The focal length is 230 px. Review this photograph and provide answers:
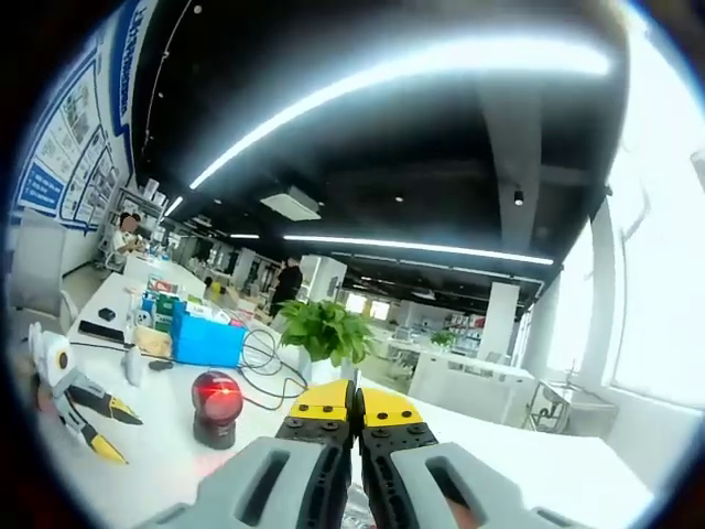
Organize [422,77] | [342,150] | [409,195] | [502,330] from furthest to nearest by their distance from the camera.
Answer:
[502,330] → [409,195] → [342,150] → [422,77]

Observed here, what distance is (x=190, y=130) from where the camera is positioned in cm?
230.5

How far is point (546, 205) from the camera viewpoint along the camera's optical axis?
2.151m

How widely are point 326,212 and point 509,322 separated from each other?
4.330 meters

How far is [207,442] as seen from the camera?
24.1 cm

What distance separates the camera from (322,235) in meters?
4.727

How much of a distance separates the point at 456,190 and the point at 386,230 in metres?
1.741

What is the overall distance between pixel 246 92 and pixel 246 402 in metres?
2.761

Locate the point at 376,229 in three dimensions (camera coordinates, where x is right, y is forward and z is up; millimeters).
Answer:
(179, 4197, 776)

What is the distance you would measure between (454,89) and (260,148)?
2.564 m

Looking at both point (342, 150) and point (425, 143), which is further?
point (342, 150)

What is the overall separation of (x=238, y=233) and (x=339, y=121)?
395.8 cm

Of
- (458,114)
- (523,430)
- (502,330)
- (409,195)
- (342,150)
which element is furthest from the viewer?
(502,330)

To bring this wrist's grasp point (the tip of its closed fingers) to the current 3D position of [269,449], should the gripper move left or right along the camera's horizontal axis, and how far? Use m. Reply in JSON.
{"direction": "left", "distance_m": 0.039}

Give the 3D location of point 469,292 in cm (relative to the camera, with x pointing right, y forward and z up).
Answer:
(234.9, 494.9, -45.4)

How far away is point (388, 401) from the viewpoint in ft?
0.282

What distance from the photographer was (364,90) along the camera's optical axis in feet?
5.274

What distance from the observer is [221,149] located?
2.753 metres

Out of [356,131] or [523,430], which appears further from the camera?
[356,131]

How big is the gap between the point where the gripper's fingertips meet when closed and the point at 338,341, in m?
0.655

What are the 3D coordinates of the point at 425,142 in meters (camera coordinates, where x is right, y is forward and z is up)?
(0.596, 2.040, 1.305)

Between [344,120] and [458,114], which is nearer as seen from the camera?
[458,114]

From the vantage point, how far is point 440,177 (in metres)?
2.475

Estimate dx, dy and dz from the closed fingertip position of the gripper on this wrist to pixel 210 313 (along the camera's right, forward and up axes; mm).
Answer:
(-437, 405, -57)

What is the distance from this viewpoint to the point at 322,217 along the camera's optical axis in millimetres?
4341

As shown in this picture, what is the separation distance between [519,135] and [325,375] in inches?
88.88

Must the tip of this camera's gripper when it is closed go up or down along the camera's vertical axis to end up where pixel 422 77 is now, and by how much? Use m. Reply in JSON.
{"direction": "up", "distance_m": 1.598}
